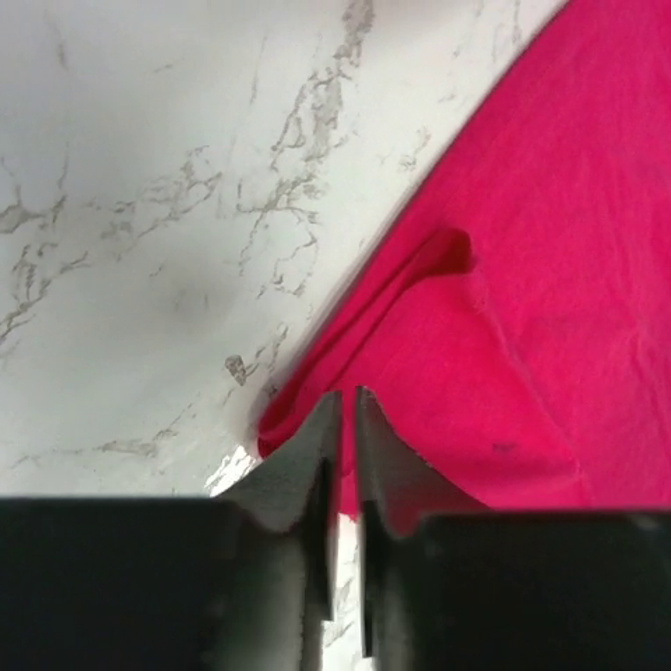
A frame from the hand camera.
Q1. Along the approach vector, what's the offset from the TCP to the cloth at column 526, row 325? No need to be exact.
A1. about 10 centimeters

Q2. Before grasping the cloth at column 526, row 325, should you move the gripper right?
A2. yes

